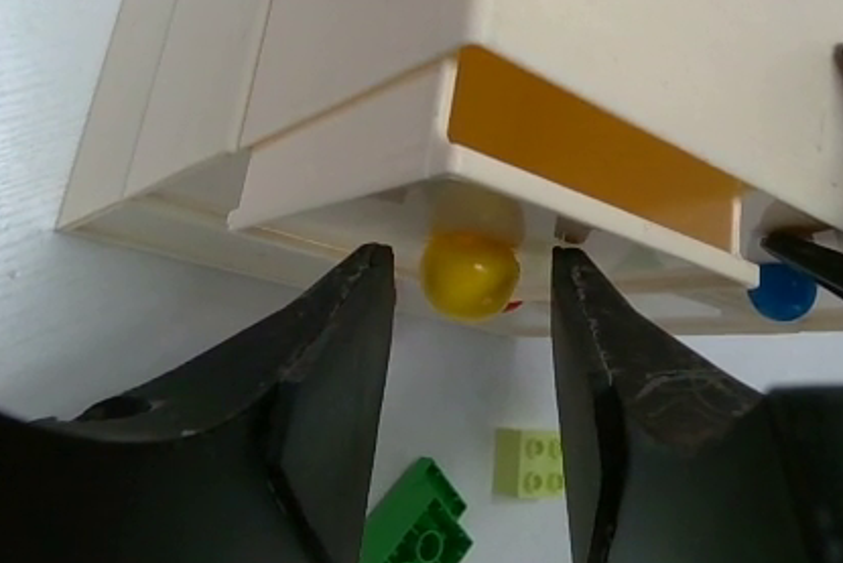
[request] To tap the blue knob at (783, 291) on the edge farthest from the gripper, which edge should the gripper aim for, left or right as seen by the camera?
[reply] right
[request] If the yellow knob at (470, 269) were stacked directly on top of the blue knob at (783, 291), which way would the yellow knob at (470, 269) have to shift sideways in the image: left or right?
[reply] right
